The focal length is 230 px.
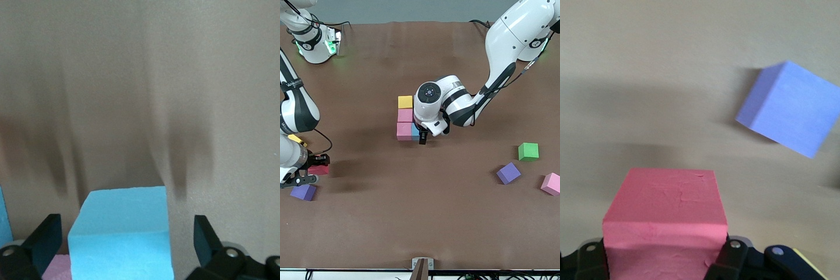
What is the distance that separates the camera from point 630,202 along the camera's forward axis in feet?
0.380

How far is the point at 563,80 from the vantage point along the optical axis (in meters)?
0.228

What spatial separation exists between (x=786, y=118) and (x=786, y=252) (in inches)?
4.45

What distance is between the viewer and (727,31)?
0.226 m

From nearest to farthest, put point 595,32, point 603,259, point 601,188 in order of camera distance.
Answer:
point 603,259 → point 595,32 → point 601,188

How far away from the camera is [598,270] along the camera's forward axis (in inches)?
3.34

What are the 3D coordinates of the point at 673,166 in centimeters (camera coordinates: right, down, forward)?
(-3.0, 2.9, 25.3)

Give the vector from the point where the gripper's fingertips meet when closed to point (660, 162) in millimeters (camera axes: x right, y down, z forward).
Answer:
(-22, -35, 89)

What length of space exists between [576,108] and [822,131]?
24.0 centimetres

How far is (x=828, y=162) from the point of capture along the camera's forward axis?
10.15 inches

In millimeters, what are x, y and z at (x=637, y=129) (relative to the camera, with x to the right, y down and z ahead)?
(-69, -11, 242)

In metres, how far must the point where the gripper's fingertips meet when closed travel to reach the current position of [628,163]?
0.111

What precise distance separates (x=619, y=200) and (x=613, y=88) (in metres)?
0.152

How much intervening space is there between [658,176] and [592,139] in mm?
137

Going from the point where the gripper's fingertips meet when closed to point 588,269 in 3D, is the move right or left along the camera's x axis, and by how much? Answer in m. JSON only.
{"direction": "left", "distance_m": 0.022}

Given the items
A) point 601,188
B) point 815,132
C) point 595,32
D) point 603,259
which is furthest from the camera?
point 601,188

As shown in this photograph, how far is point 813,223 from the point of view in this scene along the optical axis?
0.898ft

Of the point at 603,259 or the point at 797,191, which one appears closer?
the point at 603,259

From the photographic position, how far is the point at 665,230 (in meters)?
0.103

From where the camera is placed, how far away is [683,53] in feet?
0.749

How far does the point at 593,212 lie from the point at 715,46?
233 millimetres

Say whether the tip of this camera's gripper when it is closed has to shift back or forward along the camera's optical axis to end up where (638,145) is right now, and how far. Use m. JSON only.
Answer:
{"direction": "forward", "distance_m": 0.084}

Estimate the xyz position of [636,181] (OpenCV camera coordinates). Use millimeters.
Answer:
(-40, 26, 137)

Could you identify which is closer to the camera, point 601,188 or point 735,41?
point 735,41

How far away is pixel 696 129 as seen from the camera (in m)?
0.245

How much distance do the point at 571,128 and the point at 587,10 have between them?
121 millimetres

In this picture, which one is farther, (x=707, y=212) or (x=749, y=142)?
(x=749, y=142)
